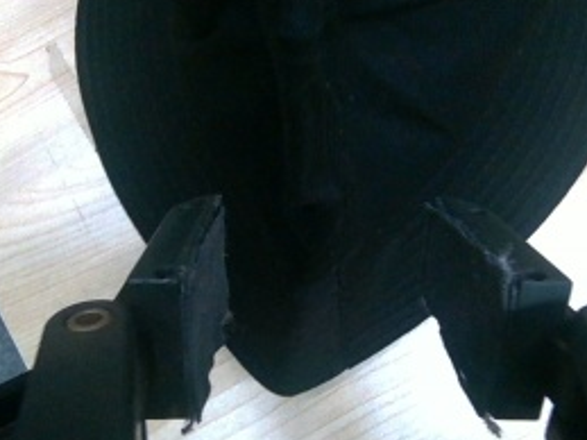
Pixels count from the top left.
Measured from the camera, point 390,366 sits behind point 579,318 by 14.4 cm.
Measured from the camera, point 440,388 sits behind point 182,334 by 13.8 cm.
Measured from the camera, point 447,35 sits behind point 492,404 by 11.9 cm.
